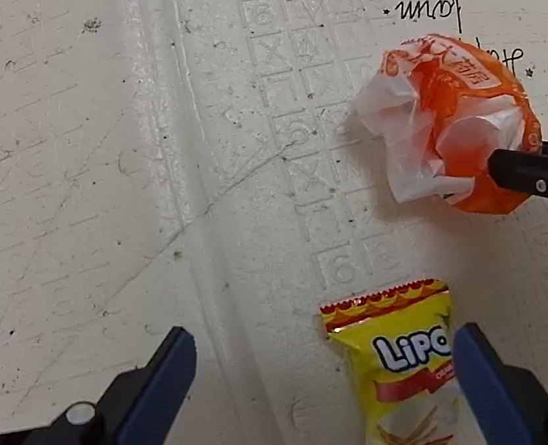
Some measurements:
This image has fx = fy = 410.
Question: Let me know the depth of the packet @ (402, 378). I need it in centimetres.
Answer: 15.7 cm

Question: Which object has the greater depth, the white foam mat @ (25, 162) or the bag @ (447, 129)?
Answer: the white foam mat

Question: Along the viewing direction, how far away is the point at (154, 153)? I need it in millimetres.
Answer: 203 mm

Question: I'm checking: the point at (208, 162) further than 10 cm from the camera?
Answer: yes

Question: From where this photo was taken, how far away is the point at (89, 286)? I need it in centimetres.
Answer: 18.1 cm

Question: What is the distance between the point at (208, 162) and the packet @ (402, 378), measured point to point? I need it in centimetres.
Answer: 13.9 cm

